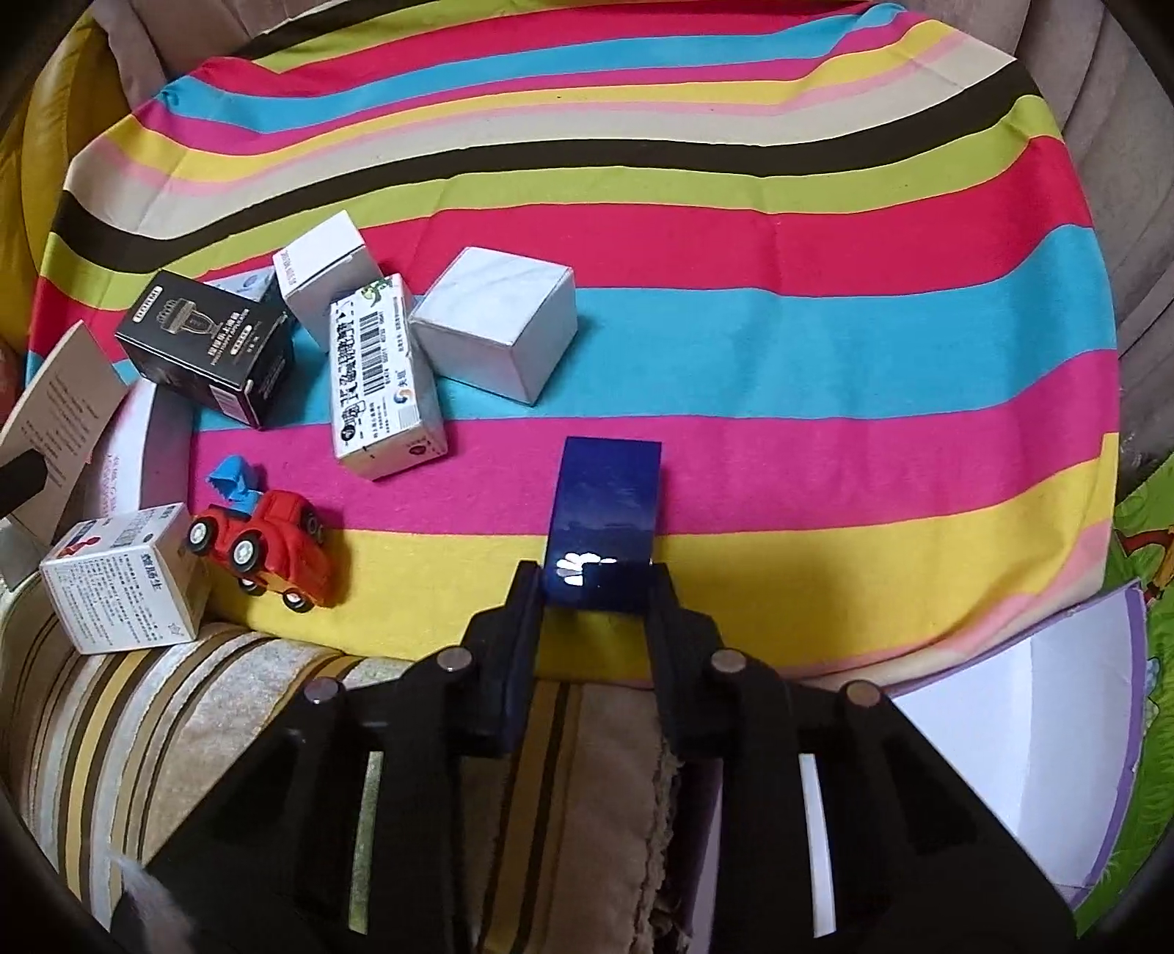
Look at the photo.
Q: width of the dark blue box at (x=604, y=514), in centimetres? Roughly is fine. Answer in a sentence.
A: A grasp on the dark blue box at (x=604, y=514) requires a jaw opening of about 3 centimetres.
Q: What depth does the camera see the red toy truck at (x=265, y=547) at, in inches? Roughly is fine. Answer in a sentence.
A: Along the camera's viewing axis, the red toy truck at (x=265, y=547) is 4 inches out.
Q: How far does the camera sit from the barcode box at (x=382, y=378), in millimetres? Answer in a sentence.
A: The barcode box at (x=382, y=378) has a depth from the camera of 138 millimetres.
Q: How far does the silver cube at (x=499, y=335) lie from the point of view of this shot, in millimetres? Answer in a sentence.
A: The silver cube at (x=499, y=335) lies at roughly 132 millimetres from the camera.
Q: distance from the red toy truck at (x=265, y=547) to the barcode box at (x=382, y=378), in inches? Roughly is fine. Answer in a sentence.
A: The red toy truck at (x=265, y=547) and the barcode box at (x=382, y=378) are 3 inches apart.
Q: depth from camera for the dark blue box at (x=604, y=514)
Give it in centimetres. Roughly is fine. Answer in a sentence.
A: The dark blue box at (x=604, y=514) lies at roughly 12 centimetres from the camera.
